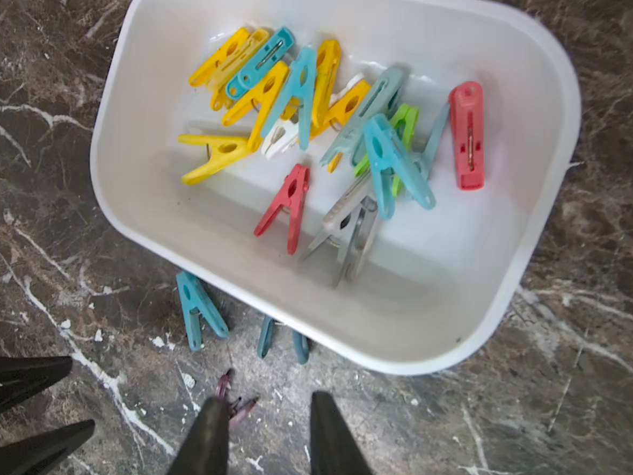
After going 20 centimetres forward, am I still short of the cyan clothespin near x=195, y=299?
No.
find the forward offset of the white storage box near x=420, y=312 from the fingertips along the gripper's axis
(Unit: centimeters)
Roughly 10.3 centimetres.
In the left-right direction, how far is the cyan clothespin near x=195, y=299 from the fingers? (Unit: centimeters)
My estimate is 5.5 centimetres to the left.
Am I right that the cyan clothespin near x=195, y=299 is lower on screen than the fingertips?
No.
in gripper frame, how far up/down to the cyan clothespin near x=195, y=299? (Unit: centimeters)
It's 8.8 centimetres down.
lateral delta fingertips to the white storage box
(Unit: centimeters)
Probably 8.9 centimetres to the right.
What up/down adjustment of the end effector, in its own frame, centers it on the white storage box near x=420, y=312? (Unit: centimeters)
You'd move 5.8 centimetres down.
